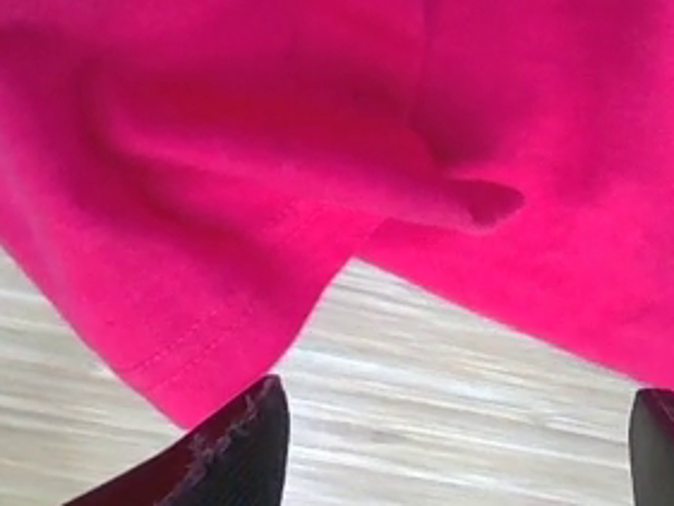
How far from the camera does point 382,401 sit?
10.63 inches

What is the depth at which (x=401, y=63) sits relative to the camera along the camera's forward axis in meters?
0.216

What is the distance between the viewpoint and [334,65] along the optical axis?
21.5 centimetres

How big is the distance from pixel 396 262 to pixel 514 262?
0.100ft

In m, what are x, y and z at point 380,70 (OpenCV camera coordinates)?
(0.010, -0.041, 0.217)

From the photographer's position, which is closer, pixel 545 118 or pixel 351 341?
pixel 545 118

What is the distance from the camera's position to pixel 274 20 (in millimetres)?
210

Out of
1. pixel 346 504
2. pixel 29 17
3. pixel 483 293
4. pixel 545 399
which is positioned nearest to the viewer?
pixel 29 17

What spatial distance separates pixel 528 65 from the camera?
0.712ft

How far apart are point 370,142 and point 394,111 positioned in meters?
0.011

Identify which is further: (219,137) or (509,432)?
(509,432)

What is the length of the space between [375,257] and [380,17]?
0.062 m

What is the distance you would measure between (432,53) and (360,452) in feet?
0.406

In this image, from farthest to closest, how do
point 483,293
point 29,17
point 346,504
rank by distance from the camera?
point 346,504 → point 483,293 → point 29,17

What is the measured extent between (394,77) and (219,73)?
0.127 ft

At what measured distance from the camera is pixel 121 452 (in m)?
0.281

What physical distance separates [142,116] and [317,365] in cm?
8.8

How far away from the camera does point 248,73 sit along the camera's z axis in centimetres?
21.3

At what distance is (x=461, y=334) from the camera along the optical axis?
257 mm

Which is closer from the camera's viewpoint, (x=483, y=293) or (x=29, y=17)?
(x=29, y=17)

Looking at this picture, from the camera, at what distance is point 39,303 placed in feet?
0.835

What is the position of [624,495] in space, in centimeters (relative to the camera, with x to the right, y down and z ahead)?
(9.2, 7.8, 28.9)

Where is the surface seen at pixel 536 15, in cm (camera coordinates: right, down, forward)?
(4.5, -5.4, 21.1)
